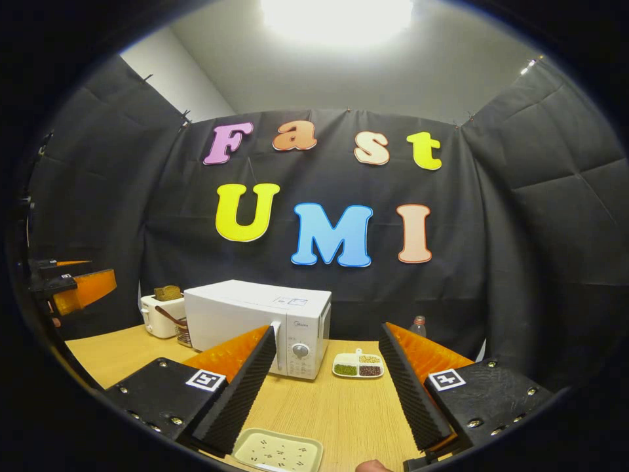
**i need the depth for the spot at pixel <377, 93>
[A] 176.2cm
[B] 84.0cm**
A

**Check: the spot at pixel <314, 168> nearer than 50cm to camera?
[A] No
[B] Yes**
A

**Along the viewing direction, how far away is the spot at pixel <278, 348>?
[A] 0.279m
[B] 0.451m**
B

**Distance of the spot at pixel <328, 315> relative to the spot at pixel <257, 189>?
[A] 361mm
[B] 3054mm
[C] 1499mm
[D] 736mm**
D

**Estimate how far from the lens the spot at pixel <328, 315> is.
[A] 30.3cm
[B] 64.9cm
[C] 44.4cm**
B

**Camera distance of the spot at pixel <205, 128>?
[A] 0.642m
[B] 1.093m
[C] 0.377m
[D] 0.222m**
B

